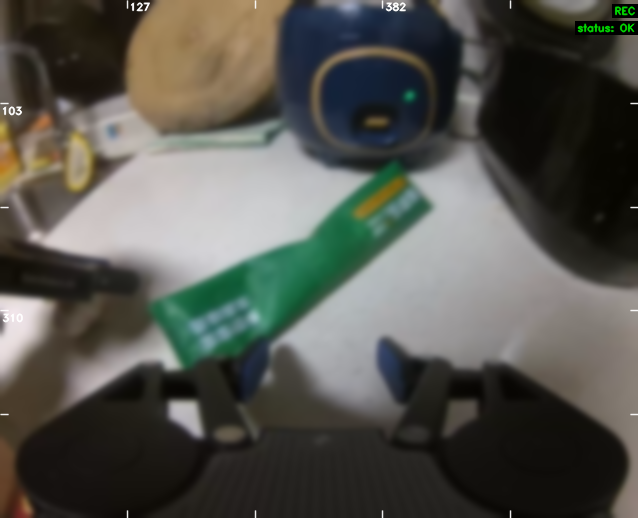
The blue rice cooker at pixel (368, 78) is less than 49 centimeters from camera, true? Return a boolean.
true

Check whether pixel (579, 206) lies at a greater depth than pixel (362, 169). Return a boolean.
false

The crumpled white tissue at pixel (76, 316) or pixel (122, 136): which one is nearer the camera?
the crumpled white tissue at pixel (76, 316)

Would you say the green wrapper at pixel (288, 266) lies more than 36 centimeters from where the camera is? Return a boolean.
false

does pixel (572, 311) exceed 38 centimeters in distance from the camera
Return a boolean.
false

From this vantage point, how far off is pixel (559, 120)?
16.5 centimeters

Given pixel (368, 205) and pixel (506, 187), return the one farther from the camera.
pixel (506, 187)

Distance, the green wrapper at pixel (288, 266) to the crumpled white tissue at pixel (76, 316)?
15.3 centimeters

